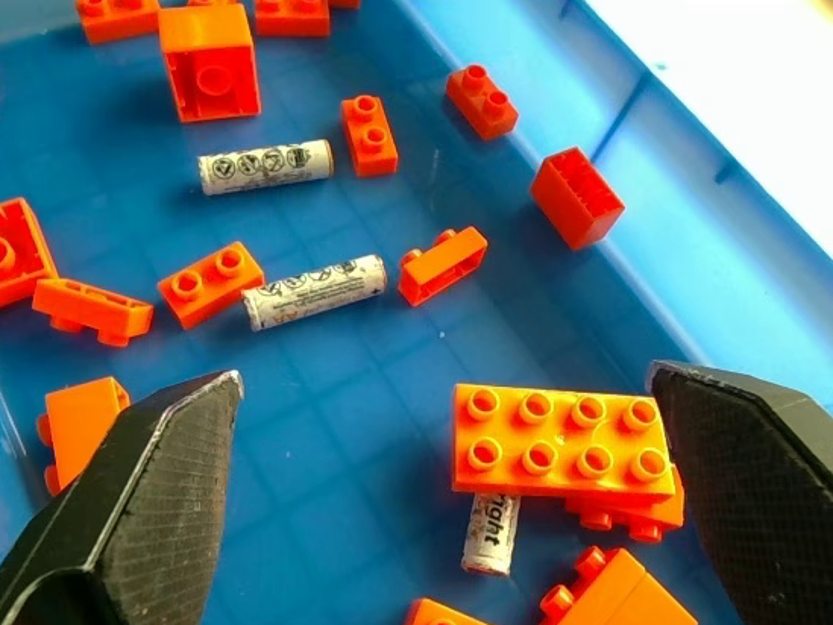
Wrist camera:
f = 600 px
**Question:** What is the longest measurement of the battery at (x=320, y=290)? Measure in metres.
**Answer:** It's about 0.045 m long.

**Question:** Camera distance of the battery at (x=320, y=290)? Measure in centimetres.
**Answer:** Roughly 18.9 cm.

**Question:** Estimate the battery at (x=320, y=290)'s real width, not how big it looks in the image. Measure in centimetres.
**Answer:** About 1.3 cm across.

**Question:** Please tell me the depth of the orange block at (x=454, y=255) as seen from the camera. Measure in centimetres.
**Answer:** The orange block at (x=454, y=255) sits about 19.8 cm away.

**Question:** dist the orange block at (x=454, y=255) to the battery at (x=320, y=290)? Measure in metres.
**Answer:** Roughly 0.046 m in a straight line.

